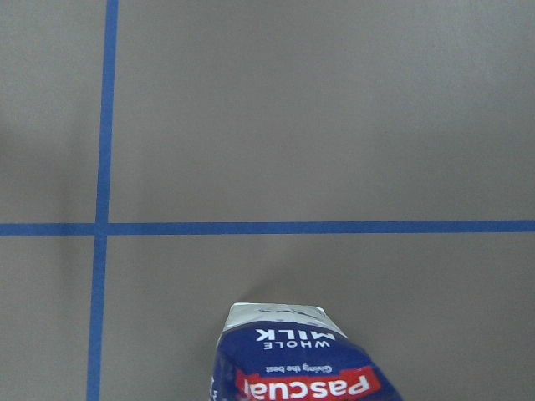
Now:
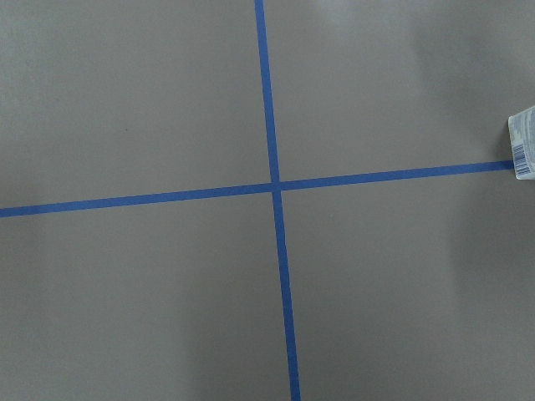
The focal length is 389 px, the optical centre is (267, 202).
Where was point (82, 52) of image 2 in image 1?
[328, 25]
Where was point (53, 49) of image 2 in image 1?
[289, 17]
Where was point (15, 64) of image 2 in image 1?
[236, 30]
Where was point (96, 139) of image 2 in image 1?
[344, 142]
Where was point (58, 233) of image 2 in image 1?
[290, 264]
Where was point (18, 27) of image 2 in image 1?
out of view
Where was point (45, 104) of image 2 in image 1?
[276, 88]
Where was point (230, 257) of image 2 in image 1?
[518, 314]
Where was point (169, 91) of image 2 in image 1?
[441, 88]
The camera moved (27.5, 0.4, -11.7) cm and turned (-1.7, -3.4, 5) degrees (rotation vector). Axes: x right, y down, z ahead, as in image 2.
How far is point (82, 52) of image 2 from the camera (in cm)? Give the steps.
In image 1: (328, 25)
Lens distortion: small
With the camera's turn undone = (328, 25) rotated by (1.7, 3.4, -5) degrees = (336, 3)
Disparity in x = 336 - 82 = 254 px
Pixels from centre = 336 - 267 = 69 px
Depth = (focal length * move right - pixels from centre * move ahead) / disparity = (389 * 27.5 - 69 * (-11.7)) / 254 = (10697.5 - (-807.3)) / 254 = 11504.8 / 254 = 45.3 cm
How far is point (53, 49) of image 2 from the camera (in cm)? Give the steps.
In image 1: (289, 17)
Lens distortion: small
With the camera's turn undone = (289, 17) rotated by (1.7, 3.4, -5) degrees = (296, 0)
Disparity in x = 296 - 53 = 243 px
Pixels from centre = 296 - 267 = 29 px
Depth = (focal length * move right - pixels from centre * move ahead) / disparity = (389 * 27.5 - 29 * (-11.7)) / 243 = (10697.5 - (-339.3)) / 243 = 11036.8 / 243 = 45.4 cm
